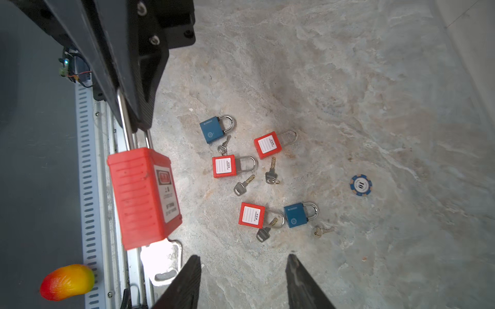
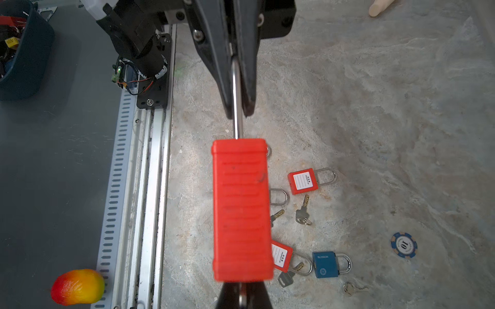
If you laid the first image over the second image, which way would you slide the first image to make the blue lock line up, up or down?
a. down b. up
a.
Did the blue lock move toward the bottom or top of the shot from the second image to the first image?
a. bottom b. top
b.
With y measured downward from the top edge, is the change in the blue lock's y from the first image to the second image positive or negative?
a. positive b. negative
a.
